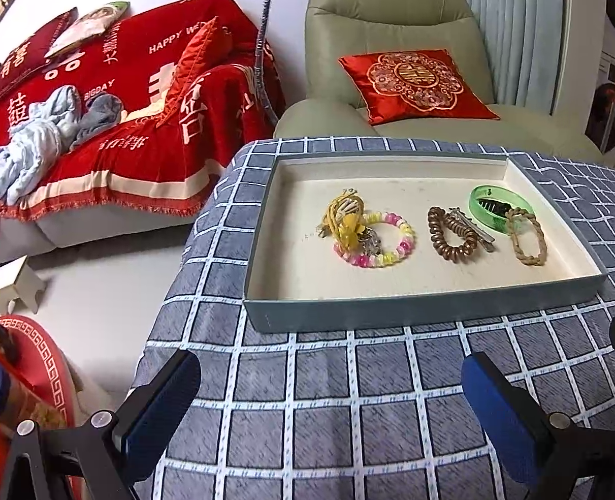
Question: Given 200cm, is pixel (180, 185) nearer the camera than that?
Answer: Yes

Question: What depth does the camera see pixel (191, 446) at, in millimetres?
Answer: 151mm

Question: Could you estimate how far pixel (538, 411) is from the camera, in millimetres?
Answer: 60mm

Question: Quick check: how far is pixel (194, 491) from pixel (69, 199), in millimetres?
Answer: 1103mm

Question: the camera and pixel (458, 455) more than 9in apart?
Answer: No

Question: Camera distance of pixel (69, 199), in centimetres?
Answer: 85.6cm

